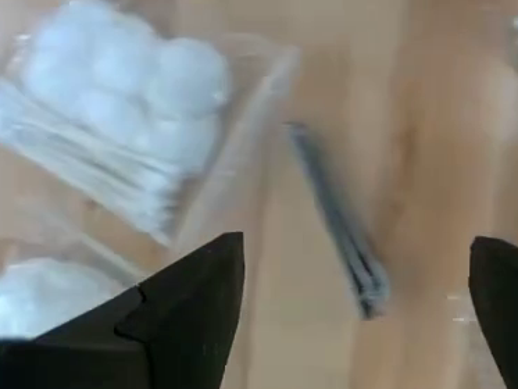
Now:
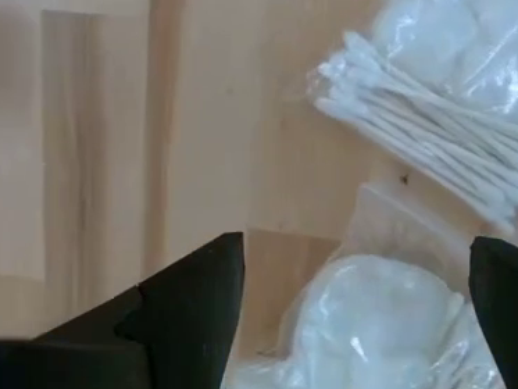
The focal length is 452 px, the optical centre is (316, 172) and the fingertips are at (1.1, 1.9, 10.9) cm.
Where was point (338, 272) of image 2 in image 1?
[8, 272]
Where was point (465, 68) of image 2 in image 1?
[90, 107]
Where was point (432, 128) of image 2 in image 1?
[75, 154]
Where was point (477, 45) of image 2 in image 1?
[94, 88]
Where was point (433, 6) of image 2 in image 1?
[59, 57]
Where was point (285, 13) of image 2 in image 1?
out of view
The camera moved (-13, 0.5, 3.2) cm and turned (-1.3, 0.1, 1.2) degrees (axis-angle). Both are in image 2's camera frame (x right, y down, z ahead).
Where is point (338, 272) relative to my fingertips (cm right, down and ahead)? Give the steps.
Same point in image 1: (8, 272)
Lens distortion: small
Without the rotation = (8, 272) rotated by (1.3, -0.1, -1.2) degrees = (10, 268)
Parallax in x = 10 - 338 = -328 px
Pixels from centre = 10 - 316 = -306 px
Depth = (focal length * move right - pixels from centre * move ahead) / parallax = (452 * (-13) - (-306) * 3.2) / (-328) = (-5876 - (-979.2)) / (-328) = -4896.8 / (-328) = 14.9 cm
Right of the camera = (x - centre x) * depth / focal length = (338 - 316) * 14.9 / 452 = 0.7 cm
Down from the camera = (y - centre y) * depth / focal length = (272 - 172) * 14.9 / 452 = 3.3 cm
From the fingertips = (right, down, depth) - fingertips = (0.7, 3.3, 14.9) - (1.1, 1.9, 10.9) = (-0.4, 1.4, 4.0) cm
Would closing now pinch that exact spot? no
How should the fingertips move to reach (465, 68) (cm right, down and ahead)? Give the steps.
Same point in image 1: (90, 107)
Lens distortion: small
Without the rotation = (90, 107) rotated by (1.3, -0.1, -1.2) degrees = (87, 101)
Parallax in x = 87 - 465 = -378 px
Pixels from centre = 87 - 316 = -229 px
Depth = (focal length * move right - pixels from centre * move ahead) / parallax = (452 * (-13) - (-229) * 3.2) / (-378) = (-5876 - (-732.8)) / (-378) = -5143.2 / (-378) = 13.6 cm
Right of the camera = (x - centre x) * depth / focal length = (465 - 316) * 13.6 / 452 = 4.5 cm
Down from the camera = (y - centre y) * depth / focal length = (68 - 172) * 13.6 / 452 = -3.1 cm
From the fingertips = (right, down, depth) - fingertips = (4.5, -3.1, 13.6) - (1.1, 1.9, 10.9) = (3.4, -5.0, 2.7) cm
Would closing now pinch that exact spot? no
